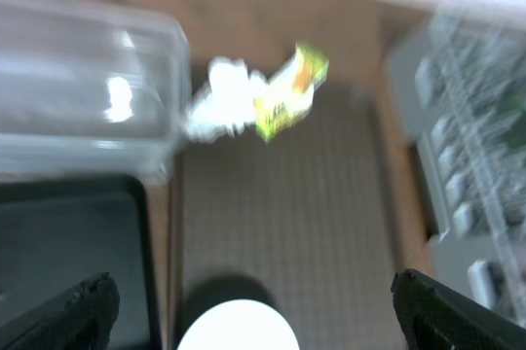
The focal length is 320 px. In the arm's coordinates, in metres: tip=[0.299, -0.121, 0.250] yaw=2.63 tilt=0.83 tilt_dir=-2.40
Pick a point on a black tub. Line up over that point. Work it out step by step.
Black tub: pixel (38, 254)
Going straight down, the gripper lands at: (170, 281)
Offset right in the picture ≈ -0.124 m
Offset up in the picture ≈ 0.022 m
Picture right, in the arm's axes = (cos(yaw), sin(yaw)) = (cos(2.63), sin(2.63)) = (-0.872, 0.490)
Picture up, in the arm's axes = (-sin(yaw), cos(yaw)) = (-0.490, -0.872)
Move = offset right · picture right + offset up · picture up = -0.124 · (-0.872, 0.490) + 0.022 · (-0.490, -0.872) = (0.097, -0.080) m
Goal = tip + move = (0.299, -0.121) + (0.097, -0.080) = (0.396, -0.201) m
Length of the move = √(0.097² + (-0.080)²) = 0.126 m
Lined up to begin with (within 0.02 m)? 0.126 ≥ 0.02, so no
